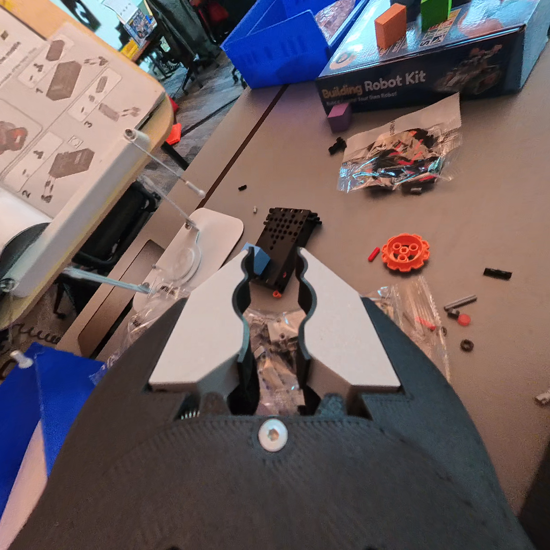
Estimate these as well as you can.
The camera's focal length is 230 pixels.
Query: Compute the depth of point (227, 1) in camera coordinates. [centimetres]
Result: 190.9 cm
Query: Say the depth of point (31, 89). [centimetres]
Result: 24.2 cm
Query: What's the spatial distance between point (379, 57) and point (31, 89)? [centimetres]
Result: 39.3 cm
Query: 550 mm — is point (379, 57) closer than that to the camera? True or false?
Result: true
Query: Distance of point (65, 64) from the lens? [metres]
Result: 0.249 m
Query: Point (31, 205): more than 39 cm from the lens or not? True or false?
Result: false
